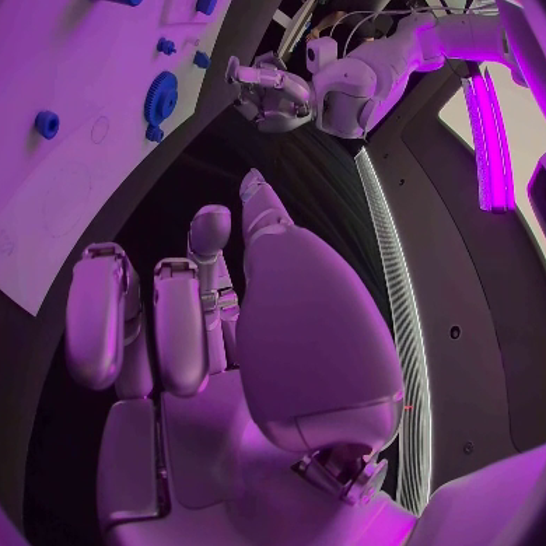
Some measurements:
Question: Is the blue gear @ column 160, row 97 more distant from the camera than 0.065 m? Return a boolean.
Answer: true

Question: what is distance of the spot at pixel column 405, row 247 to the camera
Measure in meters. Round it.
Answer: 1.53 m

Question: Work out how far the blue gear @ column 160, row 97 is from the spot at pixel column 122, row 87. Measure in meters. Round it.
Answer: 0.06 m

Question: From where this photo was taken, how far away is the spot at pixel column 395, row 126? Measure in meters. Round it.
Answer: 2.07 m

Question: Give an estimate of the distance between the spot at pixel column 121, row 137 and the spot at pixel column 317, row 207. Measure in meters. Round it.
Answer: 1.20 m

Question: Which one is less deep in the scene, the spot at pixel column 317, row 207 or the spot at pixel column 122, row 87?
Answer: the spot at pixel column 122, row 87

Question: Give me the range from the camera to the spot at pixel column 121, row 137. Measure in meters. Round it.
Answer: 0.15 m

